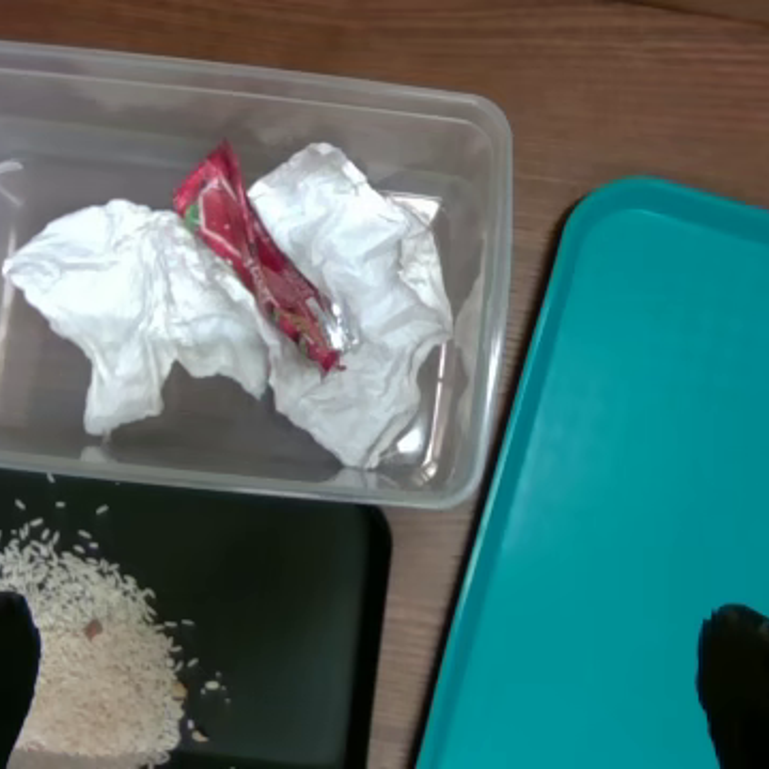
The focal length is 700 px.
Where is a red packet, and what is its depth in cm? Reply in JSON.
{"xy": [210, 195], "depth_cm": 36.6}
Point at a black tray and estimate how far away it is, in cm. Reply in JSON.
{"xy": [263, 567], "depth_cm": 39.2}
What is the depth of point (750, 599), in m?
0.398
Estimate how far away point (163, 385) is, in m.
0.391
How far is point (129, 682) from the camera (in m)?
0.383
